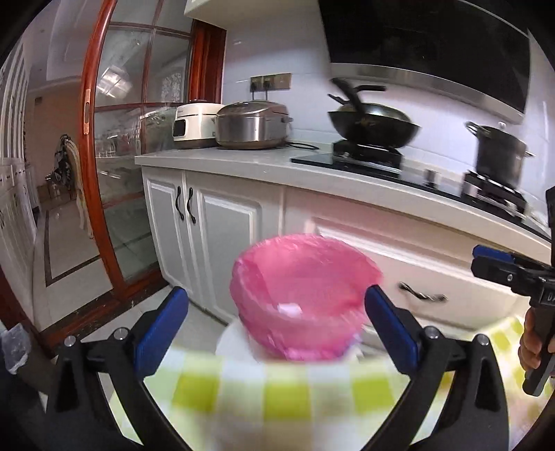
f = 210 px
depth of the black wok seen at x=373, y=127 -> Seen from the camera, the black wok seen at x=373, y=127 lies at a depth of 47.7 cm.
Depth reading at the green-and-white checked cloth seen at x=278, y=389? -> The green-and-white checked cloth seen at x=278, y=389 is at a depth of 21.1 cm.
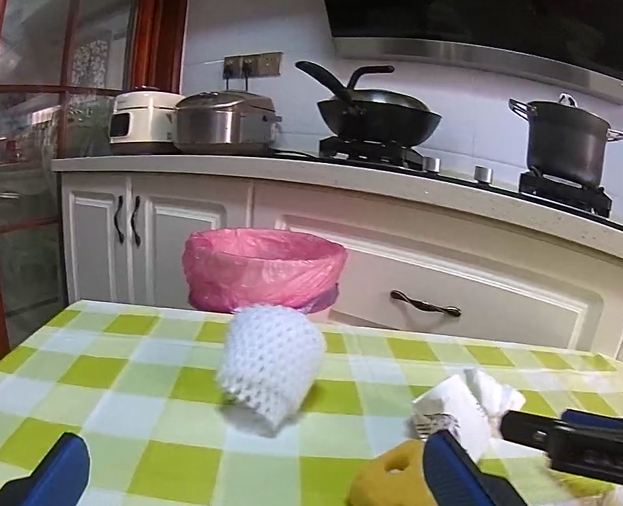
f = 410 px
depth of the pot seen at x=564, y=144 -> Seen from the camera, the pot seen at x=564, y=144 lies at a depth of 70.4 cm.
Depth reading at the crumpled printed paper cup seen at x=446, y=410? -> The crumpled printed paper cup seen at x=446, y=410 is at a depth of 27.1 cm.
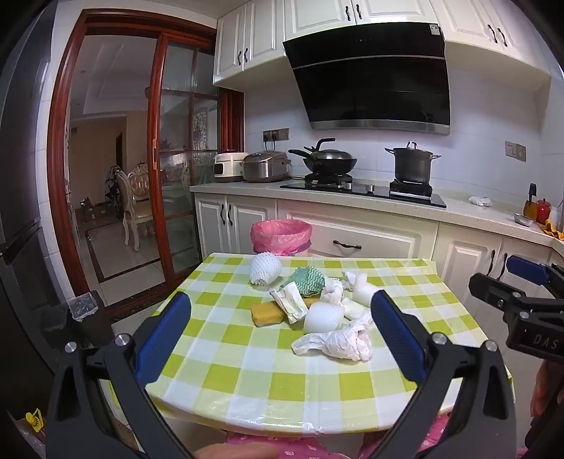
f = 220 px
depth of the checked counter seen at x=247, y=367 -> Seen from the camera, the checked counter seen at x=247, y=367 lies at a depth of 32.8 cm.
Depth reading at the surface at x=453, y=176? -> The surface at x=453, y=176 is at a depth of 96.5 cm.
